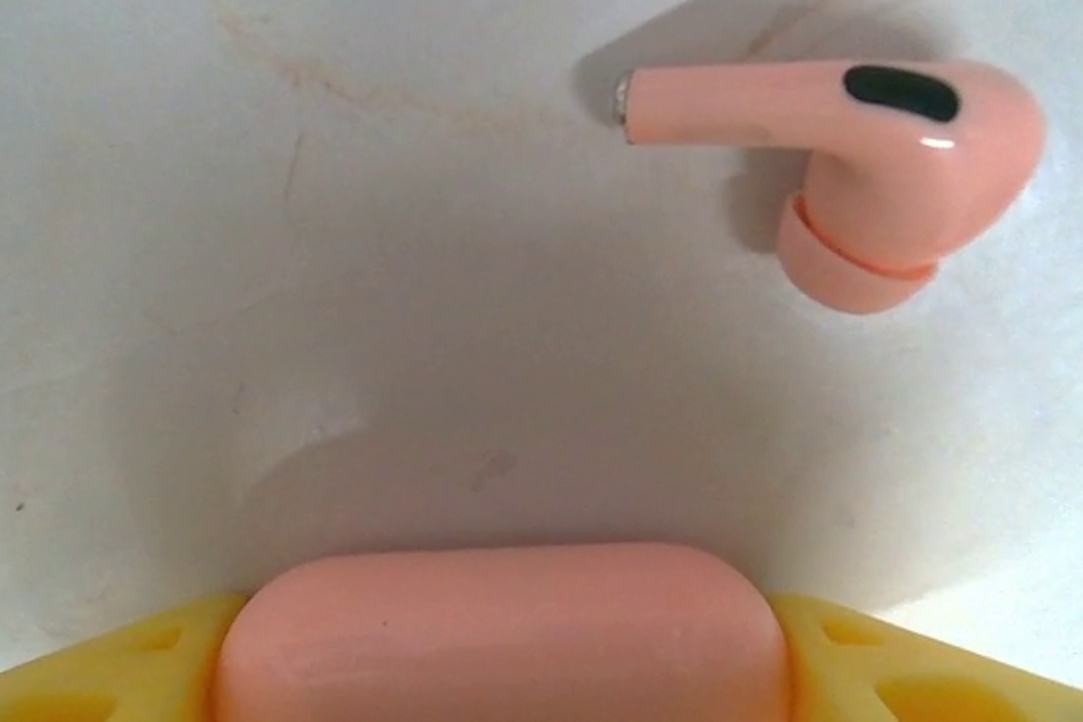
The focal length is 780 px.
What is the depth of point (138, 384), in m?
0.076
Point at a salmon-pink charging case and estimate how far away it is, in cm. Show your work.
Position in the image: (523, 689)
Opposite edges: (215, 687), (785, 687)
Apparent size = 785 - 215 = 570 px
Physical size ≈ 5.4 cm
Depth = focal length · physical size / apparent size = 780 · 5.4 / 570 = 7.4 cm
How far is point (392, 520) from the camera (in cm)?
8.5
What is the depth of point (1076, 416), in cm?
8.3
